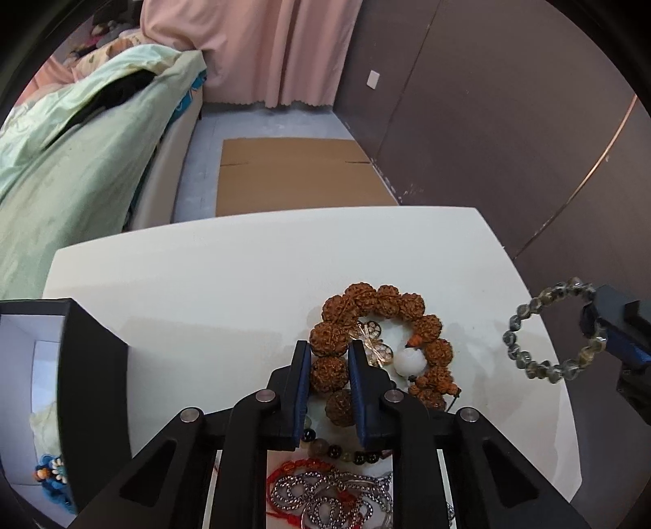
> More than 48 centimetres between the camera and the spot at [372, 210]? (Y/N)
N.
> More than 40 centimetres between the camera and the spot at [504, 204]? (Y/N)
Y.
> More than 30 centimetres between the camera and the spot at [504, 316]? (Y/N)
N.
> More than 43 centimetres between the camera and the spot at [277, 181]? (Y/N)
Y.
